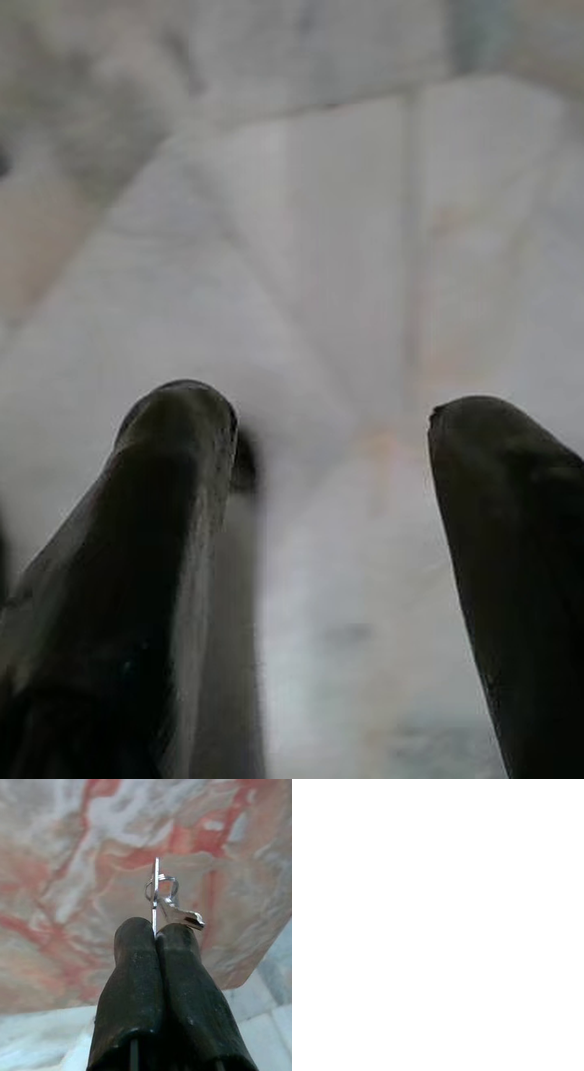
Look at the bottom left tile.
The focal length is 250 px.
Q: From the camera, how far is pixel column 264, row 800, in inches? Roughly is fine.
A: Pixel column 264, row 800 sits about 9 in away.
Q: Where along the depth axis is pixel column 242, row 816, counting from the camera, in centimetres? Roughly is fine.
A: 24 cm.
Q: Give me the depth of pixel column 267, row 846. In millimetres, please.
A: 273 mm.
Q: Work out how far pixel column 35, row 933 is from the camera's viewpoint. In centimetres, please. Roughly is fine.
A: Looks like 30 cm.
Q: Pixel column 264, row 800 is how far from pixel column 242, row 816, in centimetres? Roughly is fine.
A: About 2 cm apart.
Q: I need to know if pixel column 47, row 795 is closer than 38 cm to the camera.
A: yes
